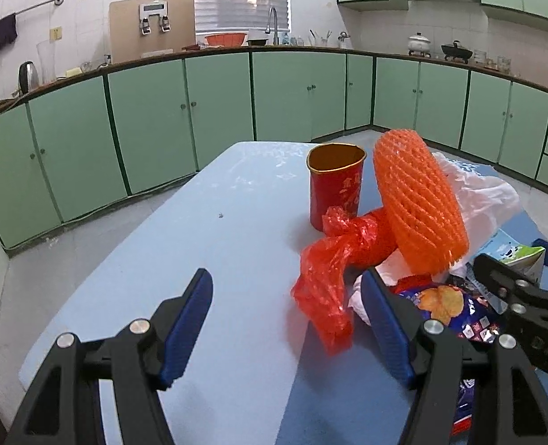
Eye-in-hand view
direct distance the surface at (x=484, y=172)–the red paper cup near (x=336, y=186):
38.1 cm
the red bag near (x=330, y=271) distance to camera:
17.5 cm
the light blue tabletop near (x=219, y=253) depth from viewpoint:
28.0 cm
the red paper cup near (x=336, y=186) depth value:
25.4 cm
